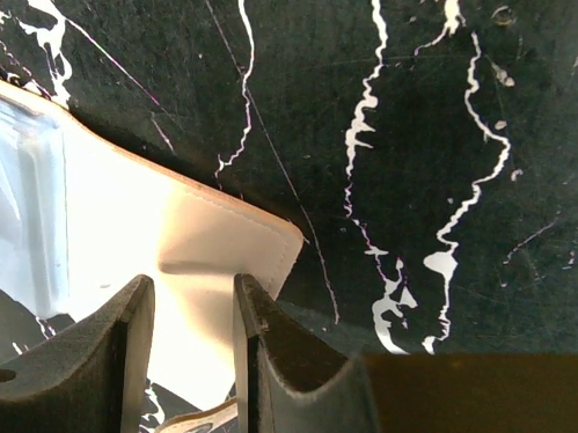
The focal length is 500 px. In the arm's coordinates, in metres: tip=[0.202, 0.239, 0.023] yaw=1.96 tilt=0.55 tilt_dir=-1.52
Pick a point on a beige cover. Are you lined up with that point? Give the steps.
Beige cover: at (155, 226)
Spot straight below the gripper: (201, 271)
Error right in the image: about -0.016 m
Error up in the image: about 0.012 m
Image right, in the arm's axes = (cos(yaw), sin(yaw)) = (cos(1.96), sin(1.96)) = (-0.379, 0.925)
Image up, in the arm's axes = (-sin(yaw), cos(yaw)) = (-0.925, -0.379)
Move = error right * image right + error up * image up = -0.016 * (-0.379, 0.925) + 0.012 * (-0.925, -0.379) = (-0.005, -0.019) m
Goal = tip + move = (0.202, 0.239) + (-0.005, -0.019) = (0.197, 0.220) m
Length of the move = sqrt((-0.005)^2 + (-0.019)^2) = 0.01965 m
Lined up (within 0.02 m)? 0.01965 < 0.02, so yes
